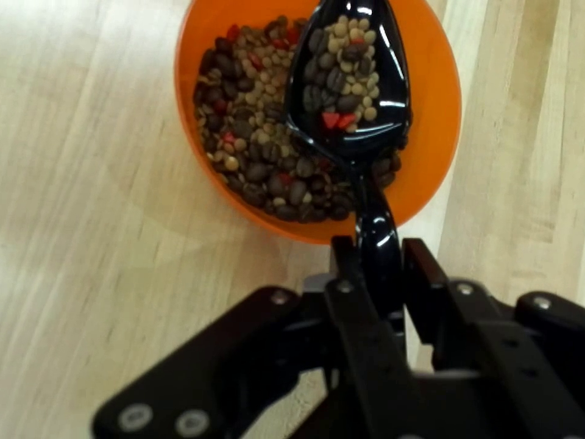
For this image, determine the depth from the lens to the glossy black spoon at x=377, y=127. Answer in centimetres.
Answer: I'd say 17.2 centimetres.
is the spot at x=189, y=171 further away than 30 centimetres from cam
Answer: No.
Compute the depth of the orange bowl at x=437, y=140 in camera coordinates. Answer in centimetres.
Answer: About 19.8 centimetres.
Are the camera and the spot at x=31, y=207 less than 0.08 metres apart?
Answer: No.
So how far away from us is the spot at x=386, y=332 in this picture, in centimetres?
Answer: About 9.8 centimetres.
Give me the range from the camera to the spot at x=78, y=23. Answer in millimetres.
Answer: I'd estimate 187 millimetres.
